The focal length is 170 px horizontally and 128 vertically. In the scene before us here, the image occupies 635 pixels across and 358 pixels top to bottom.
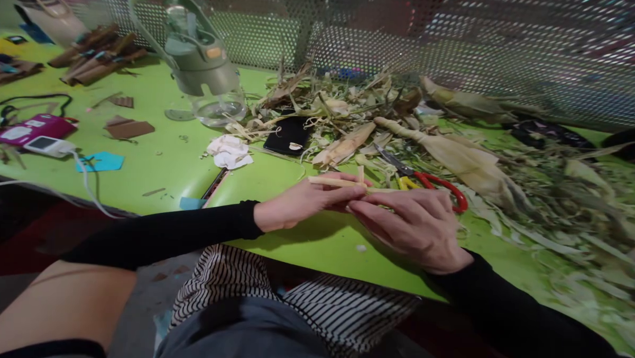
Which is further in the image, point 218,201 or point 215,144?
point 215,144

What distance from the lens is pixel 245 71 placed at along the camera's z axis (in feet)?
1.434

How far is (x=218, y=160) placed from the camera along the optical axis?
0.263 m

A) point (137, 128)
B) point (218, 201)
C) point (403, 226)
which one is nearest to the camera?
point (403, 226)

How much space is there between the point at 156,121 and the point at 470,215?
25.37 inches

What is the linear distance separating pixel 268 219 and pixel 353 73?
541 mm

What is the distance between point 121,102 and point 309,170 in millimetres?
486

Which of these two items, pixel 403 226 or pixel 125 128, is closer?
pixel 403 226

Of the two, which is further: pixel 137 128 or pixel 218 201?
pixel 137 128

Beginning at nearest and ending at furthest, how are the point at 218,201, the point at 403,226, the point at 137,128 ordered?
the point at 403,226, the point at 218,201, the point at 137,128

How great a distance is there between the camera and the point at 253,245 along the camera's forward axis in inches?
8.50

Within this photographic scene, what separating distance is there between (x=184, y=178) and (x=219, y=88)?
0.209m

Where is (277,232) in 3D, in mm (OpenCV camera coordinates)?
(-58, 101, 232)

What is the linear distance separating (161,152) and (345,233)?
0.372 m

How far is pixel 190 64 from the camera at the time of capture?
20.1cm

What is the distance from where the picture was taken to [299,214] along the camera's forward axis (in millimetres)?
183

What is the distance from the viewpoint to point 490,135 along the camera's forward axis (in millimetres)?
537

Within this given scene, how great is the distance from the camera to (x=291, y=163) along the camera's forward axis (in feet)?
1.031

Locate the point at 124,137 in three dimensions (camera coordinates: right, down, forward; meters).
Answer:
(-0.379, -0.111, 0.247)

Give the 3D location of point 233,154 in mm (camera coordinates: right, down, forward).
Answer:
(-154, -61, 282)

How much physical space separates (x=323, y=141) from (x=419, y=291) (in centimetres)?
33.3

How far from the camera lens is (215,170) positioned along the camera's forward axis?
26.3 centimetres

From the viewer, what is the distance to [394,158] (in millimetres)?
380
